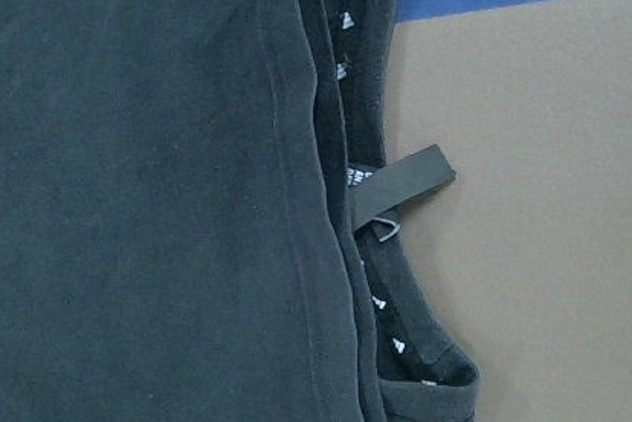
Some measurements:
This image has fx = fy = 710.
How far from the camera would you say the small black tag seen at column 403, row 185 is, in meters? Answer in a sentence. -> Looking through the camera, the small black tag seen at column 403, row 185 is about 0.279 m away.
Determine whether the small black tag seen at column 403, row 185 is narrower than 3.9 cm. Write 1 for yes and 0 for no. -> 1
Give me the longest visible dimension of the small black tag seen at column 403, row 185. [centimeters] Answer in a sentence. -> The longest visible dimension of the small black tag seen at column 403, row 185 is 4.3 cm.
